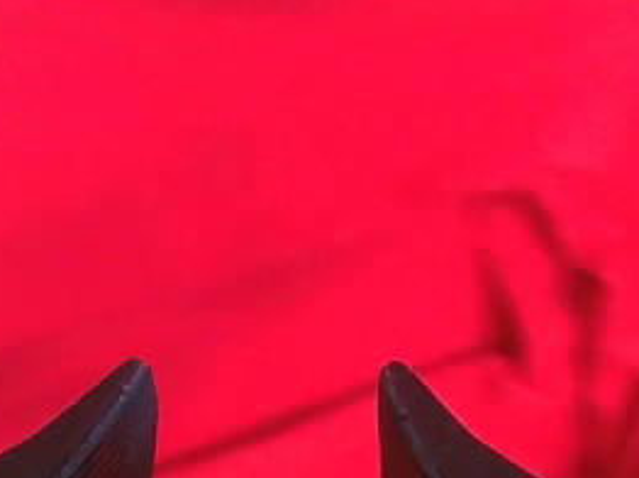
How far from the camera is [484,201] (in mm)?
224

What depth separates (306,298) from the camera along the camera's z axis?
212 mm

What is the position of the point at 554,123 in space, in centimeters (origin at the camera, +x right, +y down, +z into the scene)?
(5.5, -2.7, 22.6)

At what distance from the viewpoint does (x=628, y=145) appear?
23.4cm

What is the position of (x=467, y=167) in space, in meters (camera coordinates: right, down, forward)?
(0.034, -0.016, 0.220)

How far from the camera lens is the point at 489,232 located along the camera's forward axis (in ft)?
0.74

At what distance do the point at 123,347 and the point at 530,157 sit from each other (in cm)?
10.3

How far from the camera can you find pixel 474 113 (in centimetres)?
21.8

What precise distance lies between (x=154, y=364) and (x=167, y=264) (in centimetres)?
2.2

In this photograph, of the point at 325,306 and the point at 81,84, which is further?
the point at 325,306

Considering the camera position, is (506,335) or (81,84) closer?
(81,84)

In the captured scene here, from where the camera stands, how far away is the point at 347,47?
8.08 inches

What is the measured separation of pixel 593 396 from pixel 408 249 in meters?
0.07

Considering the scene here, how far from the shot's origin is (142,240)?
0.20 meters

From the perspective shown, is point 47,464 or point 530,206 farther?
point 530,206

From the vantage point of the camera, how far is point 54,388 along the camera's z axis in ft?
0.64

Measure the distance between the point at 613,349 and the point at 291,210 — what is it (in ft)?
0.31

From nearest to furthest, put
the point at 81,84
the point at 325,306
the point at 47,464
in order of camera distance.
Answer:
the point at 47,464
the point at 81,84
the point at 325,306

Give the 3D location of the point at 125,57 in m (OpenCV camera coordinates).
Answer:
(-0.039, -0.036, 0.190)

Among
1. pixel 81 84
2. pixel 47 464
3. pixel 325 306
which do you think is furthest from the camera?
pixel 325 306

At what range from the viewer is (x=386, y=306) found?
8.63 inches

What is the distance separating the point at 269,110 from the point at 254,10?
0.068ft

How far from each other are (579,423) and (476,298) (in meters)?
0.05
